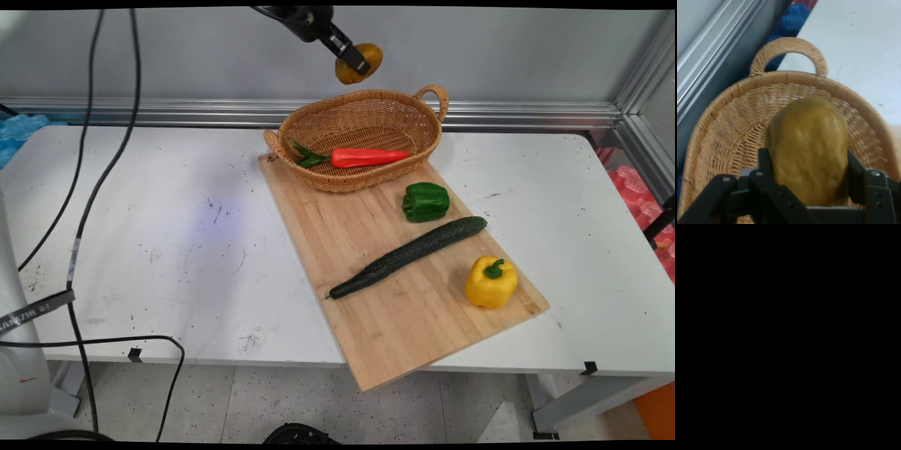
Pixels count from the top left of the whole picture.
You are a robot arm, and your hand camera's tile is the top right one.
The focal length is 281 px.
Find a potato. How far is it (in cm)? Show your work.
Position in the image: (809, 149)
Endpoints: (769, 151), (847, 151)
Span in the image = 847 - 769 = 78 px
Physical span: about 4.3 cm
Depth = focal length * physical span / span in the image = 281 * 4.3 / 78 = 15.5 cm
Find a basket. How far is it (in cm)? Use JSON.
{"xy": [724, 136], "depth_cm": 40.6}
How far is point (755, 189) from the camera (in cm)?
12.3
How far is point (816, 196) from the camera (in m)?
0.154
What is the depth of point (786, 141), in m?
0.154
